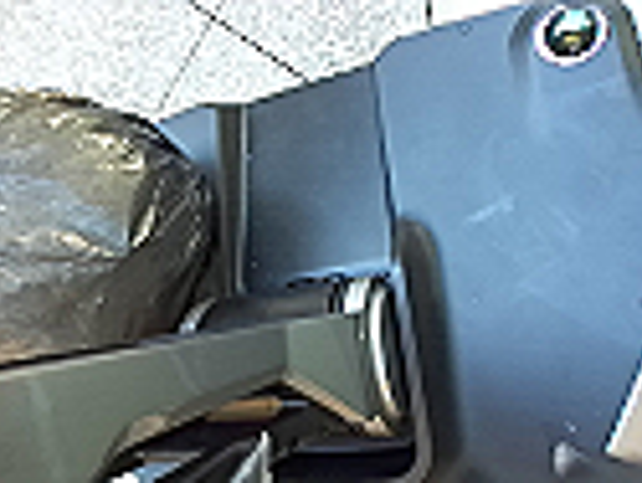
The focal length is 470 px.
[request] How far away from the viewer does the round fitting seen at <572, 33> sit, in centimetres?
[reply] 39.1 centimetres.
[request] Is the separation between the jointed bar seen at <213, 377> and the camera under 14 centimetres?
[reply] no
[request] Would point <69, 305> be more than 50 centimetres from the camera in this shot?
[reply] no
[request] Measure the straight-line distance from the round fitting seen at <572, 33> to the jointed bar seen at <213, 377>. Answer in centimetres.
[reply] Just about 40.3 centimetres.
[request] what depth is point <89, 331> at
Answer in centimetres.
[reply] Maybe 36.0 centimetres.
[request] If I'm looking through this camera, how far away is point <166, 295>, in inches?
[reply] 16.2 inches.
